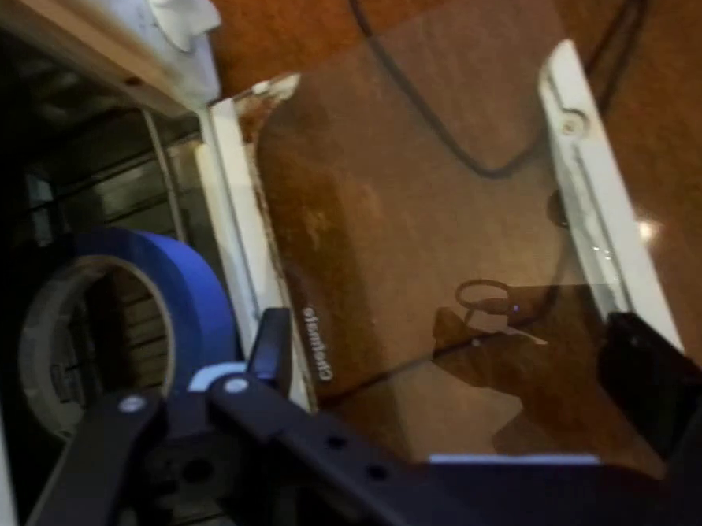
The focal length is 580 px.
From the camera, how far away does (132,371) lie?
25.9 cm

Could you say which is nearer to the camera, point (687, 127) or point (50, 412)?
point (50, 412)

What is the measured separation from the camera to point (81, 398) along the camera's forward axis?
0.263 metres

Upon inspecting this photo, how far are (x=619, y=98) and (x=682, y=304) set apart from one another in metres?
0.103

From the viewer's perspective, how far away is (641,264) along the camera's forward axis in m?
0.240

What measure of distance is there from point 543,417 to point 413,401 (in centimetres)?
6.3

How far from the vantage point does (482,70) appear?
1.001ft

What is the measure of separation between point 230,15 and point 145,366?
0.714ft

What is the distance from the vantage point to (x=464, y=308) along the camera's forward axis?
294mm

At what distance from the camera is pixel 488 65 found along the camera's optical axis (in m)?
0.305

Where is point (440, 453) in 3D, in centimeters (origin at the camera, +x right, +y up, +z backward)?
(4.5, -9.6, -29.0)

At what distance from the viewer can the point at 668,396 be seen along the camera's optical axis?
130 mm

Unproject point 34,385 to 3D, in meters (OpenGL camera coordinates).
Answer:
(-0.140, -0.054, -0.251)

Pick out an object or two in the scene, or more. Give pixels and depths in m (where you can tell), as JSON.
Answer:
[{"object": "blue masking tape", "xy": [193, 286], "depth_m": 0.231}, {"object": "glass oven door", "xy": [394, 164]}]

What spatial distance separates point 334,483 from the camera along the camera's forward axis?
0.269 feet

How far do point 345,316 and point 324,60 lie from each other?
146 millimetres
